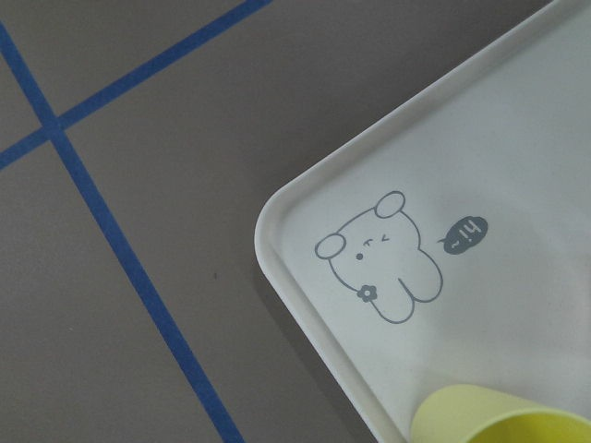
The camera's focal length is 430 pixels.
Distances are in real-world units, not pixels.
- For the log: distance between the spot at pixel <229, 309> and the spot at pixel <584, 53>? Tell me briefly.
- Approximately 10.1 inches.
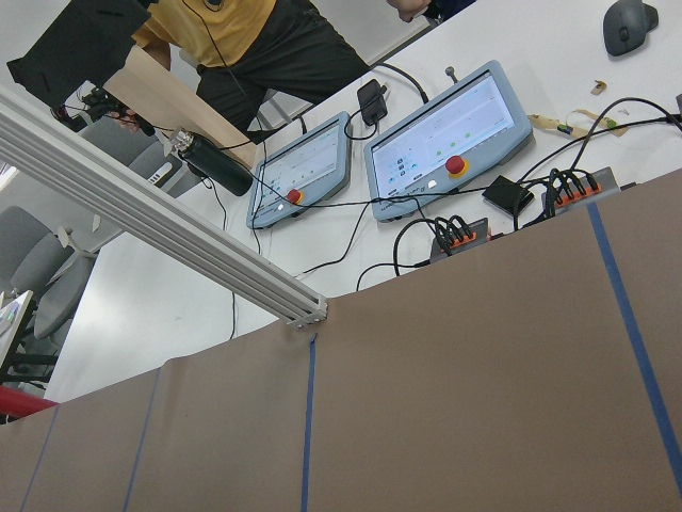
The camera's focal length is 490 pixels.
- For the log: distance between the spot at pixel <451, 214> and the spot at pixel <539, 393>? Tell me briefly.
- Approximately 14.9 inches.
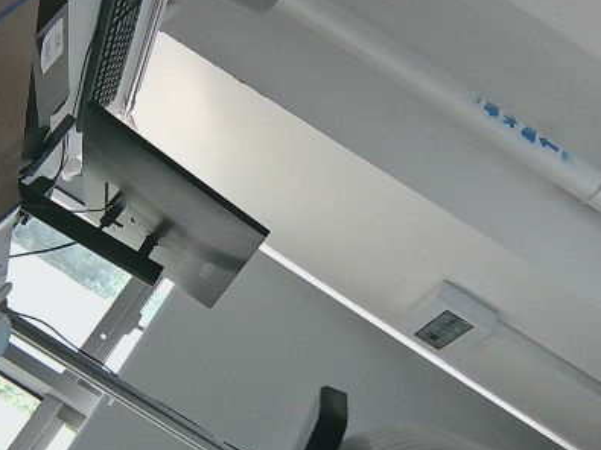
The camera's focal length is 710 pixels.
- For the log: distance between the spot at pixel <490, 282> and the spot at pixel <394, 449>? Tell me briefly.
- Approximately 96.0 inches.
